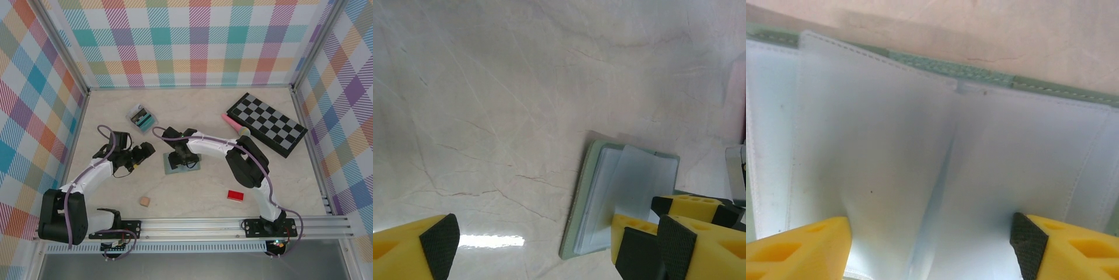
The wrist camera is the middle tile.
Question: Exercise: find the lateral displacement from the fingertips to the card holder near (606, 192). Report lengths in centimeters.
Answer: Right: 4.3 centimeters

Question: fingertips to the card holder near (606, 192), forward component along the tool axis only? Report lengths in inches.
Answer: 3.6 inches

